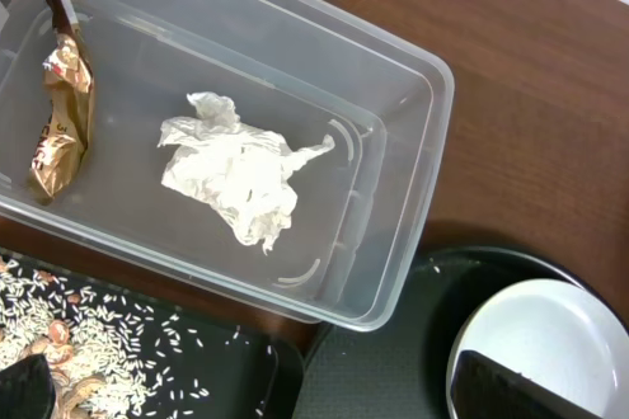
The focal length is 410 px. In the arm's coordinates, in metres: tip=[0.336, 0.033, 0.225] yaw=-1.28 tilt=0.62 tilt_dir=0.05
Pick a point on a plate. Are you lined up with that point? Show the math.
Plate: pixel (544, 329)
Where the gripper would land if it went straight down: (202, 314)
Gap right in the picture ≈ 0.309 m
Gap up in the picture ≈ -0.013 m
Picture right, in the arm's axes = (cos(yaw), sin(yaw)) = (cos(-1.28), sin(-1.28)) = (0.287, -0.958)
Picture up, in the arm's axes = (-sin(yaw), cos(yaw)) = (0.958, 0.287)
Move = gap right × picture right + gap up × picture up = 0.309 × (0.287, -0.958) + (-0.013) × (0.958, 0.287) = (0.076, -0.300) m
Goal = tip + move = (0.336, 0.033) + (0.076, -0.300) = (0.412, -0.267) m
Distance to move = √(0.076² + (-0.300)²) = 0.309 m
Lined up (within 0.02 m)? 0.309 ≥ 0.02, so no
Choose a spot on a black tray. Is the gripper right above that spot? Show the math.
Black tray: pixel (248, 367)
Where the gripper would land if it went straight down: (202, 314)
Gap right in the picture ≈ 0.037 m
Gap up in the picture ≈ -0.041 m
Picture right, in the arm's axes = (cos(yaw), sin(yaw)) = (cos(-1.28), sin(-1.28)) = (0.287, -0.958)
Picture up, in the arm's axes = (-sin(yaw), cos(yaw)) = (0.958, 0.287)
Move = gap right × picture right + gap up × picture up = 0.037 × (0.287, -0.958) + (-0.041) × (0.958, 0.287) = (-0.029, -0.047) m
Goal = tip + move = (0.336, 0.033) + (-0.029, -0.047) = (0.307, -0.014) m
Distance to move = √((-0.029)² + (-0.047)²) = 0.055 m
Lined up (within 0.02 m)? 0.055 ≥ 0.02, so no
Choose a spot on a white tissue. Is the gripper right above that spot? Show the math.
White tissue: pixel (231, 166)
Where the gripper would land if it went straight down: (202, 314)
Gap right in the picture ≈ 0.015 m
Gap up in the picture ≈ 0.107 m
Picture right, in the arm's axes = (cos(yaw), sin(yaw)) = (cos(-1.28), sin(-1.28)) = (0.287, -0.958)
Picture up, in the arm's axes = (-sin(yaw), cos(yaw)) = (0.958, 0.287)
Move = gap right × picture right + gap up × picture up = 0.015 × (0.287, -0.958) + 0.107 × (0.958, 0.287) = (0.107, 0.016) m
Goal = tip + move = (0.336, 0.033) + (0.107, 0.016) = (0.443, 0.049) m
Distance to move = √(0.107² + 0.016²) = 0.108 m
Lined up (within 0.02 m)? 0.108 ≥ 0.02, so no
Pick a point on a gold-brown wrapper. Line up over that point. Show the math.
Gold-brown wrapper: pixel (61, 150)
Where the gripper would land if it went straight down: (202, 314)
Gap right in the picture ≈ -0.104 m
Gap up in the picture ≈ 0.116 m
Picture right, in the arm's axes = (cos(yaw), sin(yaw)) = (cos(-1.28), sin(-1.28)) = (0.287, -0.958)
Picture up, in the arm's axes = (-sin(yaw), cos(yaw)) = (0.958, 0.287)
Move = gap right × picture right + gap up × picture up = -0.104 × (0.287, -0.958) + 0.116 × (0.958, 0.287) = (0.081, 0.133) m
Goal = tip + move = (0.336, 0.033) + (0.081, 0.133) = (0.417, 0.166) m
Distance to move = √(0.081² + 0.133²) = 0.156 m
Lined up already (within 0.02 m)? 0.156 ≥ 0.02, so no
